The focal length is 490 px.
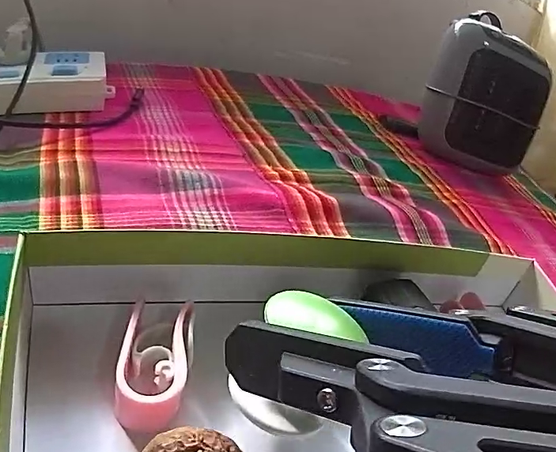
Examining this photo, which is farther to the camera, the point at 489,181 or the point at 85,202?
the point at 489,181

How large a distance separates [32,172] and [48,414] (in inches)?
5.89

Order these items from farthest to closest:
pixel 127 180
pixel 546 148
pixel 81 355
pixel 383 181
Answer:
pixel 546 148 > pixel 383 181 > pixel 127 180 > pixel 81 355

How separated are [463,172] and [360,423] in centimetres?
38.2

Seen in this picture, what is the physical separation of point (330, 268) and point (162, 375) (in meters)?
0.09

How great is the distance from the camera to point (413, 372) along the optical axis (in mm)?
87

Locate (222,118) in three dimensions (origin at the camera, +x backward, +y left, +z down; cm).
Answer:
(-35.7, 3.8, -8.1)

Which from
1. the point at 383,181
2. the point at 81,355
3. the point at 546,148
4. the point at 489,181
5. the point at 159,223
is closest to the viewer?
the point at 81,355

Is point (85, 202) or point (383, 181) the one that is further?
point (383, 181)

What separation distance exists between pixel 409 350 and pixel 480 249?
0.19 m

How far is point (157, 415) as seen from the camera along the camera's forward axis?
0.13 m

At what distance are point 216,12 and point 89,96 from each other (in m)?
0.24

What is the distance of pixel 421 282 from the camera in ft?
0.71

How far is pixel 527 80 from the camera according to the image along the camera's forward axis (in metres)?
0.38

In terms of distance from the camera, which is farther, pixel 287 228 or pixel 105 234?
pixel 287 228

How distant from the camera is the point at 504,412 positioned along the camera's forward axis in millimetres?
70

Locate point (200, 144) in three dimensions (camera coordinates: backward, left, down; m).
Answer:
(-0.309, 0.048, -0.053)

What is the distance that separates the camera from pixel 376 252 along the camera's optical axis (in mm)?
199

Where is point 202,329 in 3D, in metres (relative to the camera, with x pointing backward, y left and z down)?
(-0.176, 0.028, 0.038)

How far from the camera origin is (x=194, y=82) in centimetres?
41.4

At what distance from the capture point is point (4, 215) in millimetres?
205

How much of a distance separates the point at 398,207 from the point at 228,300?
155 millimetres

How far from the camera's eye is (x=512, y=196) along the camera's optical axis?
0.42m
